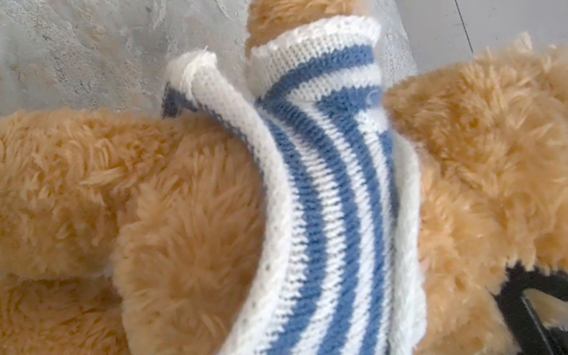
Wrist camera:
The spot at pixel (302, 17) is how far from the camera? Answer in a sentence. The spot at pixel (302, 17) is at a depth of 14.2 cm.
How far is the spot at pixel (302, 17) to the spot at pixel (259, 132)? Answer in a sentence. The spot at pixel (302, 17) and the spot at pixel (259, 132) are 4.9 cm apart.
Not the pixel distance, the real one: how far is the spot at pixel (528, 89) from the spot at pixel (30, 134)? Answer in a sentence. The distance from the spot at pixel (528, 89) to the spot at pixel (30, 134) is 18.6 cm.
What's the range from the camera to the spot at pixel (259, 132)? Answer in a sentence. From the look of it, the spot at pixel (259, 132) is 11.4 cm from the camera.
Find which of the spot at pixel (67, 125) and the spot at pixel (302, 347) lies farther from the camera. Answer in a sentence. Ranking the spot at pixel (67, 125) and the spot at pixel (302, 347) by depth, the farther comes out as the spot at pixel (67, 125).
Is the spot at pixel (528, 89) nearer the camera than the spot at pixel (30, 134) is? No
